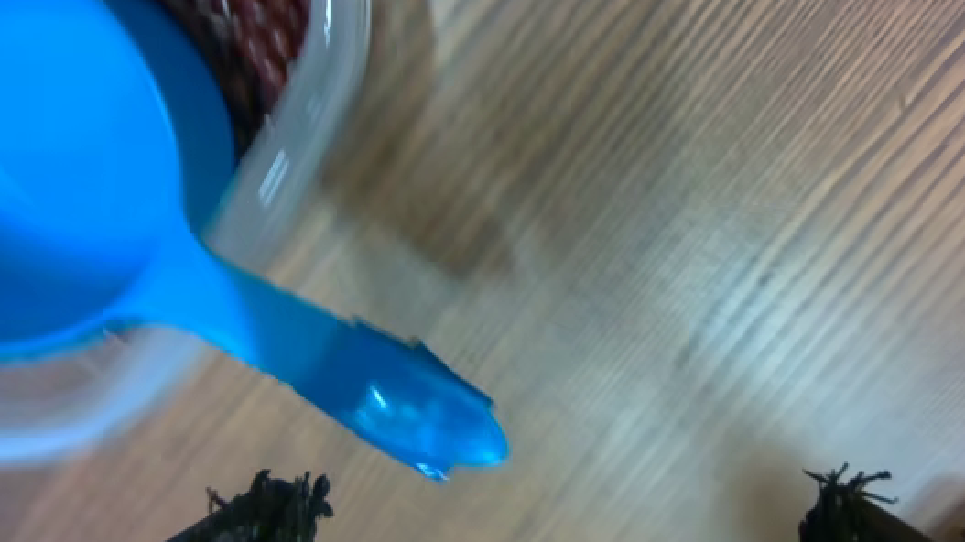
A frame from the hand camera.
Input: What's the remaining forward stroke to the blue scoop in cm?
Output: I'd say 8.1 centimetres.
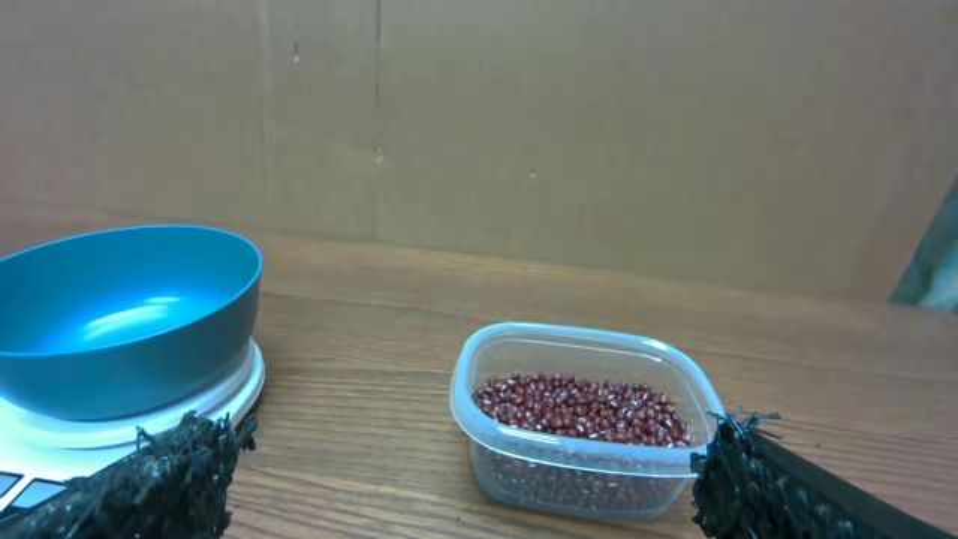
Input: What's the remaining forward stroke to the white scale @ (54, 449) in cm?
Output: I'd say 13.2 centimetres.
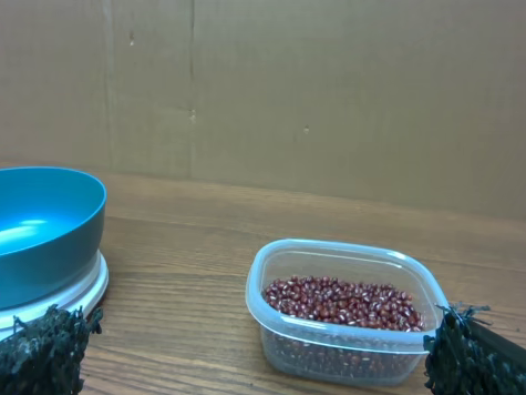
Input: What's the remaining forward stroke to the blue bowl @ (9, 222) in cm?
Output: I'd say 25.7 centimetres.
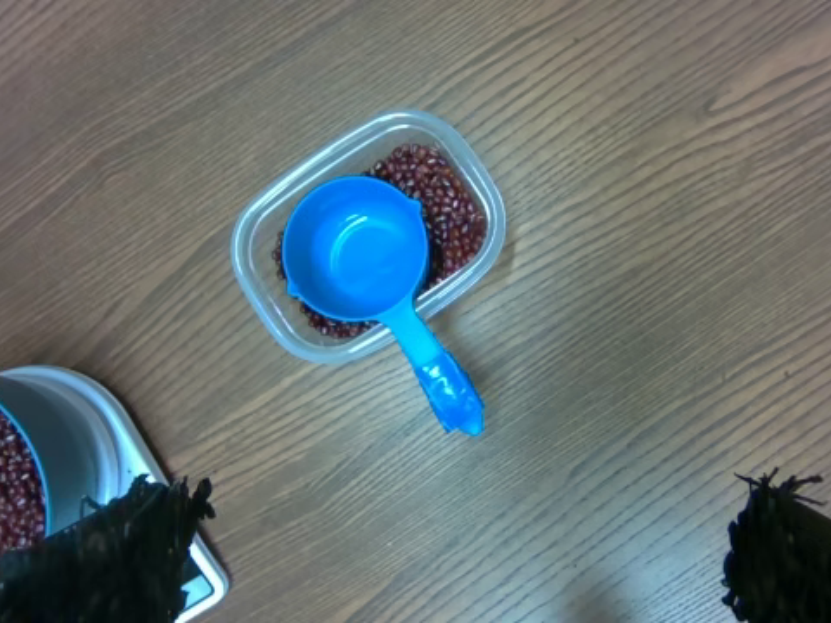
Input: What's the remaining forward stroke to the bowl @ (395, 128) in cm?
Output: I'd say 29.0 centimetres.
